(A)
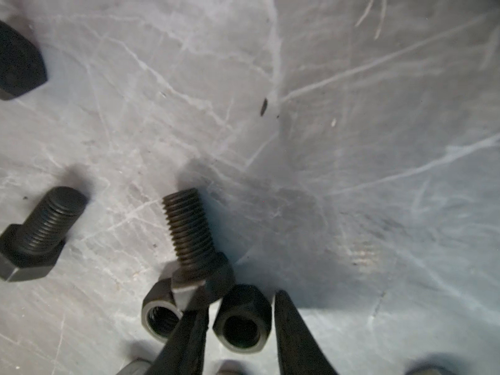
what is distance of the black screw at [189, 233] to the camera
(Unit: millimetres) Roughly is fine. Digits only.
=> 80
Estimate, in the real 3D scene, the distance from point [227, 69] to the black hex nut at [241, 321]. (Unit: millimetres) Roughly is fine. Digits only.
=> 102
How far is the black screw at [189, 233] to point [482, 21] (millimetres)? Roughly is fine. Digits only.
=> 114
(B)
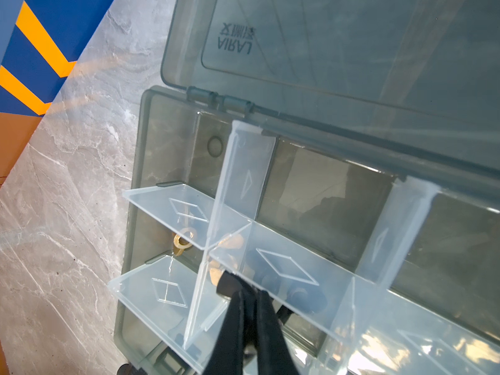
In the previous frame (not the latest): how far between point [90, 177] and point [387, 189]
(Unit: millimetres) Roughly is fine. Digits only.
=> 127
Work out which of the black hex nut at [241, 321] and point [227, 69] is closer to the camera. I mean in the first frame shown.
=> point [227, 69]
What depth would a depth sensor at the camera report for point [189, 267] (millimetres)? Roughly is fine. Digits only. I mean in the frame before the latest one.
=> 81
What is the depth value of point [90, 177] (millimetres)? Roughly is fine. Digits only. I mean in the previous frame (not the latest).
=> 96
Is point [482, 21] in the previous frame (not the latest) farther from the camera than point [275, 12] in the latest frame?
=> nope
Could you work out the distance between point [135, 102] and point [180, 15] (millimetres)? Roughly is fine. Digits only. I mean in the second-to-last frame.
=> 36
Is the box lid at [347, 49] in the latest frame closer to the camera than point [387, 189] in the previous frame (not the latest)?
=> nope
